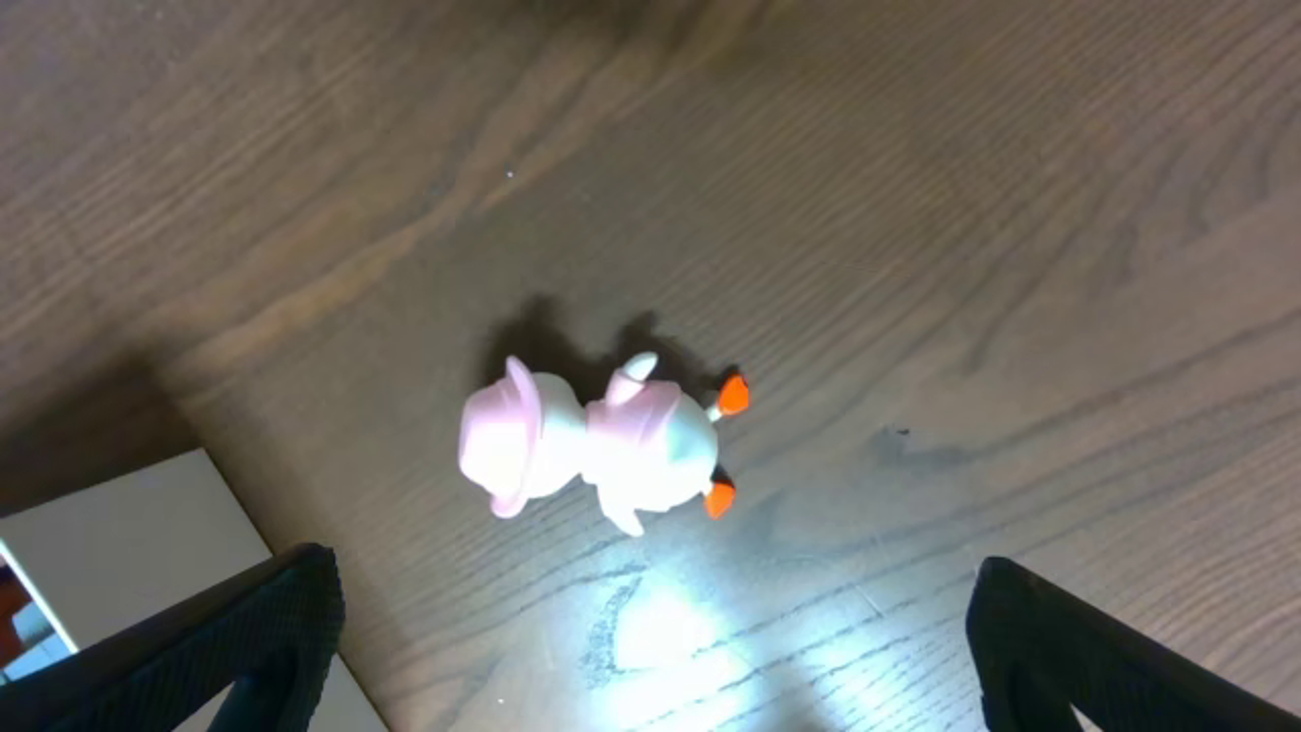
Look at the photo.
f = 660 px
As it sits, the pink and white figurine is 5.2 centimetres tall.
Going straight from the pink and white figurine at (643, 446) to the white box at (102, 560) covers 20.4 centimetres.
